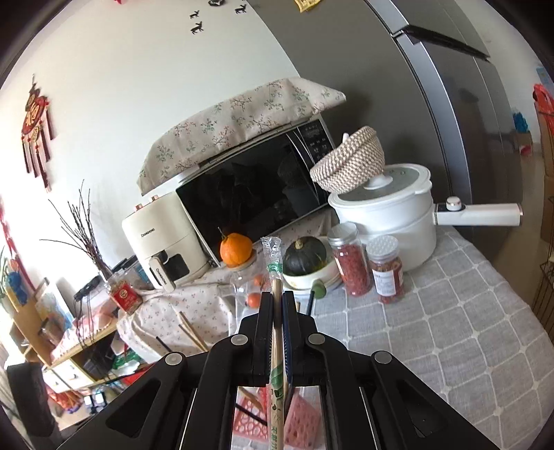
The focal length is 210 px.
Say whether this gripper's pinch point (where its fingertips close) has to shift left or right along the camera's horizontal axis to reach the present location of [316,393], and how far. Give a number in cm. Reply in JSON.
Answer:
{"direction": "right", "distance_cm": 5.7}

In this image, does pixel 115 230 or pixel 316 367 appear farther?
pixel 115 230

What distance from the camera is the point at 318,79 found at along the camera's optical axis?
0.633 m

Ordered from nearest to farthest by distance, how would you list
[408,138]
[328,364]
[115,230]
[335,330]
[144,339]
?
[328,364]
[335,330]
[408,138]
[144,339]
[115,230]

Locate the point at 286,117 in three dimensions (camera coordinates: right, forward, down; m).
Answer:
(0.019, 0.479, -0.324)

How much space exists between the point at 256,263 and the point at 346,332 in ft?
0.885

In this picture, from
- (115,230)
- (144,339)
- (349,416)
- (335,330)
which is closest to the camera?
(349,416)

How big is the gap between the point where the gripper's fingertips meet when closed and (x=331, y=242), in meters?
0.264

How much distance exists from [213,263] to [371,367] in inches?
25.96

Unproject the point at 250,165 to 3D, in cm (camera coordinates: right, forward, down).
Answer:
(-7.3, 52.5, -20.3)

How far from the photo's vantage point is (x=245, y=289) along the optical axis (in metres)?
0.528

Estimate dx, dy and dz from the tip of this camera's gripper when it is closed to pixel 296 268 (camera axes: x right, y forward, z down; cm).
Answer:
(3.9, 33.5, 1.7)

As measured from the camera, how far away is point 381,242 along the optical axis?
33.2cm

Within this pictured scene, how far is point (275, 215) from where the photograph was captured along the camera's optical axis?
58.9 centimetres

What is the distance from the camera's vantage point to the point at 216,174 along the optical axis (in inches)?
20.06

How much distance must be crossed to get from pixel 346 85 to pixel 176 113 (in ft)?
2.155

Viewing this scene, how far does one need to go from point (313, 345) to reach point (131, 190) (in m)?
0.947

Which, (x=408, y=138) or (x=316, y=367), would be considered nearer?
(x=316, y=367)

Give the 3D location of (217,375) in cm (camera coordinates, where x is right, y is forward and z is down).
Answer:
(-2.1, 6.2, 4.6)

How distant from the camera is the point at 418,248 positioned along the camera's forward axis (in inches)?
13.88

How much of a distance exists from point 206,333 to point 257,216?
1.366 ft

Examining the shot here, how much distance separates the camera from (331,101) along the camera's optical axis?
0.462 meters

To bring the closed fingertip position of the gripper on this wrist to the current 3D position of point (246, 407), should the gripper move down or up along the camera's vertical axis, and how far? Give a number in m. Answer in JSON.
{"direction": "down", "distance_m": 0.168}

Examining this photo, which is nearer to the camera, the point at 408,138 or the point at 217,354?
the point at 217,354

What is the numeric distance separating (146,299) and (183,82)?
87.5cm

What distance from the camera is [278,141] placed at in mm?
517

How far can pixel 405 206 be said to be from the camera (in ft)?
1.034
